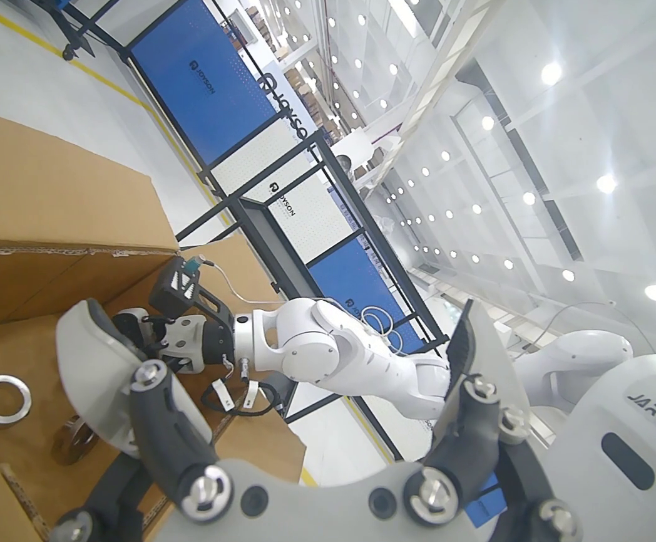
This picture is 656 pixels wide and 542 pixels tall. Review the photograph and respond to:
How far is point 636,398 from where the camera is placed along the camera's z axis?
28.5cm

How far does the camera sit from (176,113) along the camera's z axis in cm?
297.8

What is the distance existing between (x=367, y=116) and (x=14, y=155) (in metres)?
6.350

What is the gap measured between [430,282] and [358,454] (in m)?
4.259

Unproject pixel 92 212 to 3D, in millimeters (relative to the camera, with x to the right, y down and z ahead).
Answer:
(-244, -62, 300)

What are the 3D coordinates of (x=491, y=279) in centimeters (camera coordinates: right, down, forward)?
(339.4, 16.7, 624.8)

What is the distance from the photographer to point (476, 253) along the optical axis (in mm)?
6194

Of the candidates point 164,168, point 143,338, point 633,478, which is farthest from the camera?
point 164,168

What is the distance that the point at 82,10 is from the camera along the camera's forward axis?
2.287 m

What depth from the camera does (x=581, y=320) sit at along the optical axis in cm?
484.8

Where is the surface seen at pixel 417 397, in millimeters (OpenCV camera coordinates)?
(137, 193, 448)

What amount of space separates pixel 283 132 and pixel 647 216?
4.484 meters

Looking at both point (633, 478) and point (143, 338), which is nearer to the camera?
point (633, 478)

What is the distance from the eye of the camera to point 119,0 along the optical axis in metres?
2.311

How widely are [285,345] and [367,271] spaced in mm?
2775

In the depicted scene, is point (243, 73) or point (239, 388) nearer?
point (239, 388)

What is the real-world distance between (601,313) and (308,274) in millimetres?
5541

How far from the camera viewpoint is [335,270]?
122.65 inches

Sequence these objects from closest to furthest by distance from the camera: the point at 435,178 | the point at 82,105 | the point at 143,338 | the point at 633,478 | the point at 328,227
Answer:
1. the point at 633,478
2. the point at 143,338
3. the point at 82,105
4. the point at 328,227
5. the point at 435,178

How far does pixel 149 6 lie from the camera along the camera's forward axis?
8.840 ft

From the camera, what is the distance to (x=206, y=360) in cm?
35.8

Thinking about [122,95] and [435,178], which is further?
[435,178]

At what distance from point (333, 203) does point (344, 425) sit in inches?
82.77
